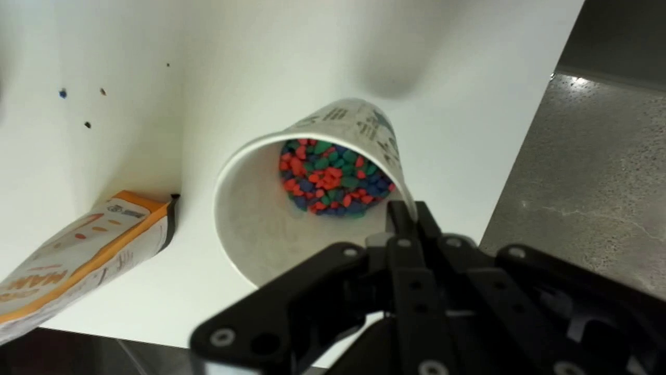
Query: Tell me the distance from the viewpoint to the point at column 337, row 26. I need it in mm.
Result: It's roughly 273mm from the lens.
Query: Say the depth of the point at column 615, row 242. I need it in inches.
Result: Roughly 50in.
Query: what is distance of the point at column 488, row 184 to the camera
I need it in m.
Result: Maybe 0.33m.
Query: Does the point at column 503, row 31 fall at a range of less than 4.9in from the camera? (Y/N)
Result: N.
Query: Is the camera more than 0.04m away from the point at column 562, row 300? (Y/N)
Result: Y.
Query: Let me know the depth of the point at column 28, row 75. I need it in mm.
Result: Maybe 290mm.
